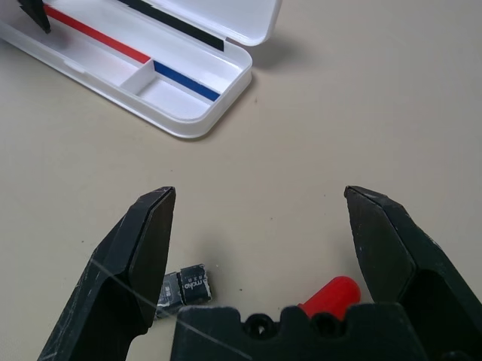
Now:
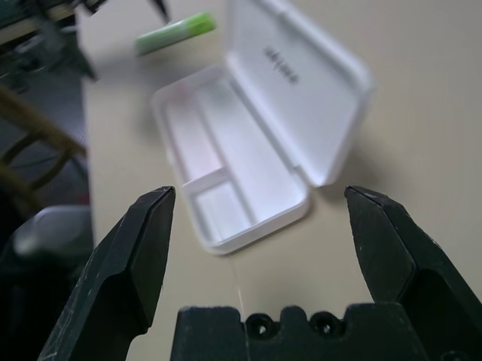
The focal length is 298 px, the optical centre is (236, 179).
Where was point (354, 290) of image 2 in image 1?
[192, 246]
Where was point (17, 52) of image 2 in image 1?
out of view
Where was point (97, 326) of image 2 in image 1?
on the gripper
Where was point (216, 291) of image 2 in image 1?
[21, 265]
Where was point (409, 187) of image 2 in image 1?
[255, 139]
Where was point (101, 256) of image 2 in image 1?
on the gripper
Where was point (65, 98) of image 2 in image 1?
out of view
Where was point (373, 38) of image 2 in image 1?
out of view
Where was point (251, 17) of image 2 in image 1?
out of view
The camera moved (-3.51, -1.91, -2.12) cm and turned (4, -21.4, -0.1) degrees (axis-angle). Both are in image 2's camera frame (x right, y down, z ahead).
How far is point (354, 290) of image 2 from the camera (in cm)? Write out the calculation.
Same point in image 1: (192, 246)
Lens distortion: small
Without the rotation = (192, 246) rotated by (-4, 21.4, 0.1) degrees = (305, 270)
Shift in x = 305 − 354 = -49 px
Pixels from centre = 305 − 236 = 69 px
Depth = (focal length × move right − pixels from centre × move ahead) ÷ shift = (298 × (-3.51) − 69 × (-2.12)) ÷ (-49) = (-1045.98 − (-146.28)) ÷ (-49) = -899.7 ÷ (-49) = 18.4 cm
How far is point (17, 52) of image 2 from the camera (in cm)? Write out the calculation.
Same point in image 1: out of view, so can't triangulate
Depth ≈ 190.7 cm
